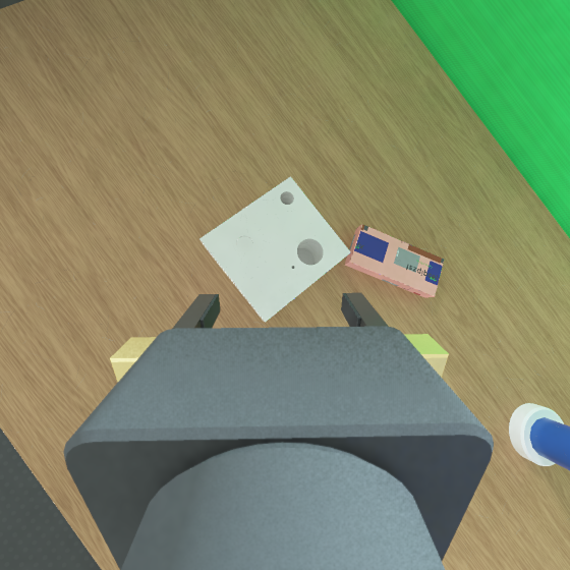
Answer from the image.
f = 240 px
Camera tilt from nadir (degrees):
11 degrees
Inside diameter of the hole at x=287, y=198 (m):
0.020 metres
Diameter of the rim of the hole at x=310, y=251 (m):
0.037 metres
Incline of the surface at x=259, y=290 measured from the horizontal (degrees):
0 degrees
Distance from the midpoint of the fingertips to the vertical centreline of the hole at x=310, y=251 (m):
0.097 metres
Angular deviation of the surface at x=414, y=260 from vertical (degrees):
90 degrees
